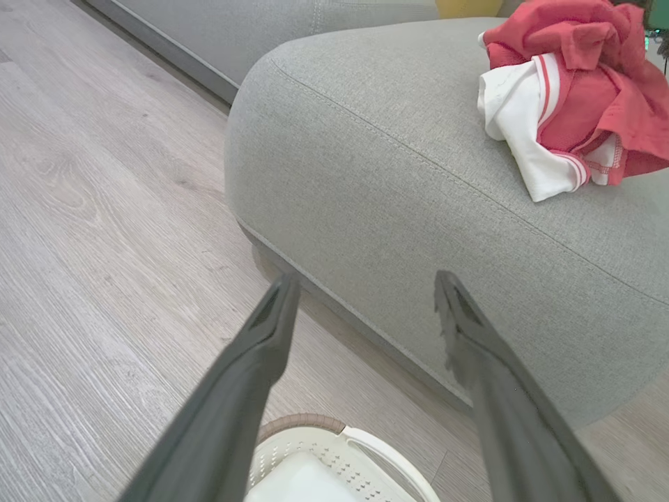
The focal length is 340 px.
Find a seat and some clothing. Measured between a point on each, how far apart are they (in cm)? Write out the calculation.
Seat: pixel (421, 173), depth ≈ 31.8 cm
Clothing: pixel (580, 118), depth ≈ 28.8 cm
Offset across the image ≈ 14.0 cm
Depth offset = 31.8 - 28.8 = 3.0 cm
Straight-line distance = sqrt(offset across the image^2 + depth offset^2) = sqrt(14.0^2 + 3.0^2) = 14.3 cm
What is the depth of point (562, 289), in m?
0.293
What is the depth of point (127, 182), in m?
0.620
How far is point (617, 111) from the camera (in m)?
0.272
